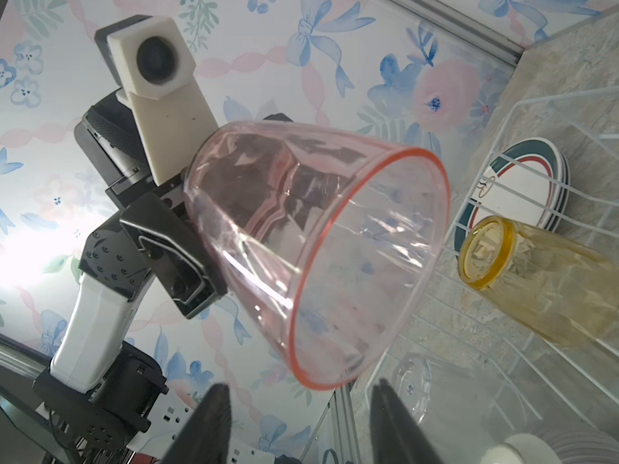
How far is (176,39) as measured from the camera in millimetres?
178

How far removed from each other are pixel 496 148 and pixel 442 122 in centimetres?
16.9

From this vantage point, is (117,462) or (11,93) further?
(11,93)

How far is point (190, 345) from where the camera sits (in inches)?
32.02

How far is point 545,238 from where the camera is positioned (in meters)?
0.289

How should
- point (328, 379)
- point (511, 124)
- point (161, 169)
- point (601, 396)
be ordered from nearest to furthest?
point (328, 379) → point (161, 169) → point (601, 396) → point (511, 124)

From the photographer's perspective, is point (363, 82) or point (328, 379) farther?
point (363, 82)

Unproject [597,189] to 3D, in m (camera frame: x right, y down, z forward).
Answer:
(0.292, -0.041, 0.368)

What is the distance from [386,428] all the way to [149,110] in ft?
0.592

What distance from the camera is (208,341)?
812mm

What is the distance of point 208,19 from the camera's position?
2.228 feet

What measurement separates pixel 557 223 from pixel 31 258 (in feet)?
3.122

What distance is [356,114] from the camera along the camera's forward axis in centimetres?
72.3

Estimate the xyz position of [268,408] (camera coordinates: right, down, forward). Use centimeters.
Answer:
(-9.6, 37.5, 85.0)

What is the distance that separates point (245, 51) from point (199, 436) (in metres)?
0.735

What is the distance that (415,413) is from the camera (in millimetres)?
323

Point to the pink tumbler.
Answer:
(313, 257)

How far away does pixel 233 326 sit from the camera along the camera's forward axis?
80.5 cm
